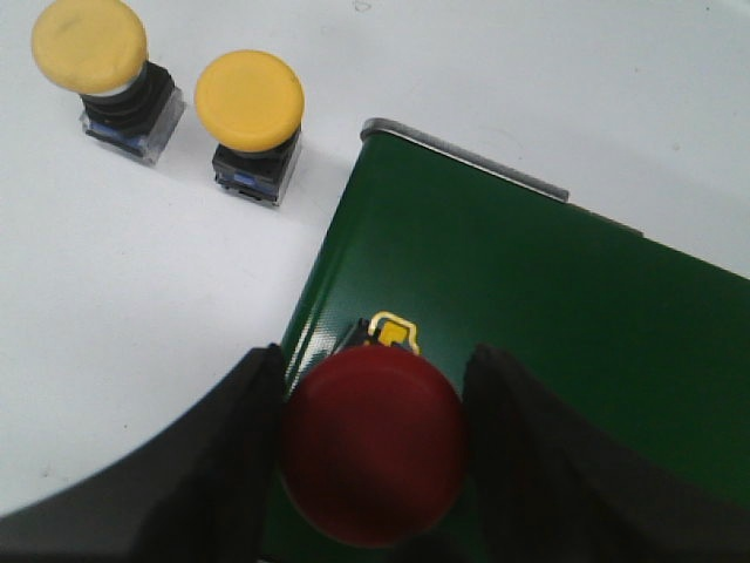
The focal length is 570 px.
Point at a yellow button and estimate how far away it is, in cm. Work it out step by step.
Pixel: (249, 93)
Edge pixels: (212, 63), (287, 138)
Size in pixels = √((287 − 212)² + (138 − 63)²) = 106 px
Real size ≈ 3.8 cm
Distance from the camera = focal length × real size ÷ size in pixels = 570 × 3.8 ÷ 106 = 20.4 cm
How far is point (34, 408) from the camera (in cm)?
24.7
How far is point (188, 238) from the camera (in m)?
0.27
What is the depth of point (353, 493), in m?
0.11
